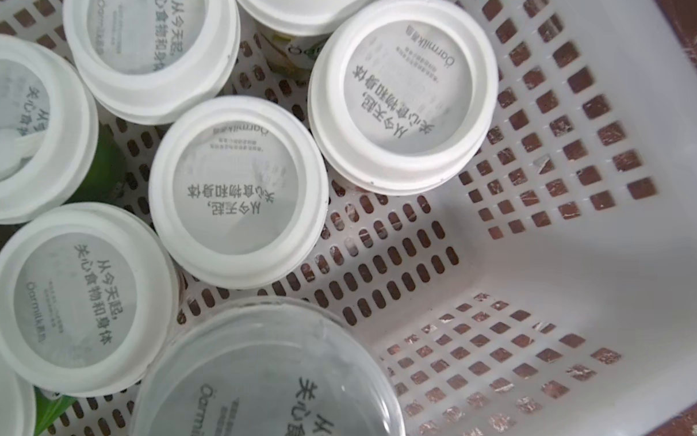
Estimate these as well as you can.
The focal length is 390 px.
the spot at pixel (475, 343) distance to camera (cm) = 19.1
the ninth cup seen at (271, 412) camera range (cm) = 9.0
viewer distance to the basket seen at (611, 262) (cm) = 17.7
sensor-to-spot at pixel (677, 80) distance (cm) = 15.0
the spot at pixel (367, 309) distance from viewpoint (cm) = 22.5
